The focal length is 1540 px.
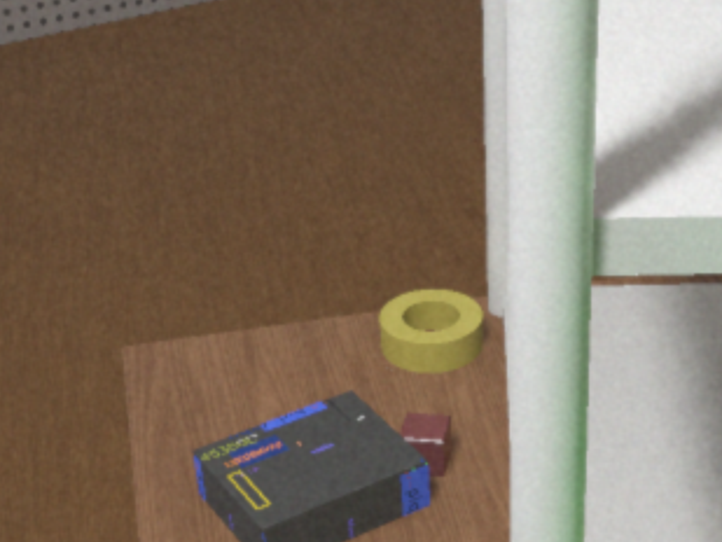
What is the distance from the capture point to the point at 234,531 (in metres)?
0.73

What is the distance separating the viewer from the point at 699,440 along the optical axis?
750mm

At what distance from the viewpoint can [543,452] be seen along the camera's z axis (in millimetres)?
336

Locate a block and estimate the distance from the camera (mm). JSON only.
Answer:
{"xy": [428, 440], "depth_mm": 751}

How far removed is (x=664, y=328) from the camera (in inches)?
33.10

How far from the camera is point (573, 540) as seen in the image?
1.153 ft

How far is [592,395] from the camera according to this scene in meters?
0.79
